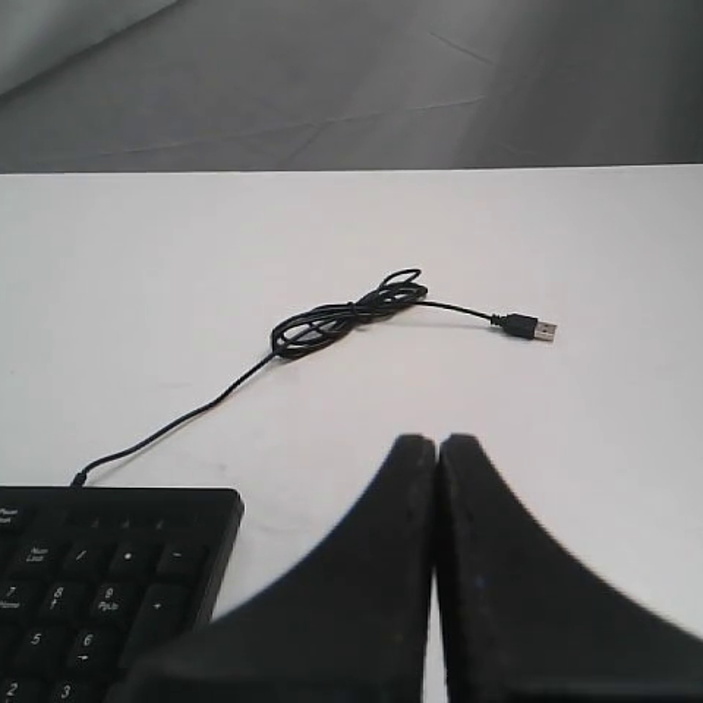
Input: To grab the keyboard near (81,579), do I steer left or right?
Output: Confirmed: left.
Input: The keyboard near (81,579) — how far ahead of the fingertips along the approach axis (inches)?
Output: Approx. 4.9 inches.
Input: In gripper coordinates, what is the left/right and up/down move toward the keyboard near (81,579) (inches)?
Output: Move 5.1 inches to the left and 4.4 inches down.
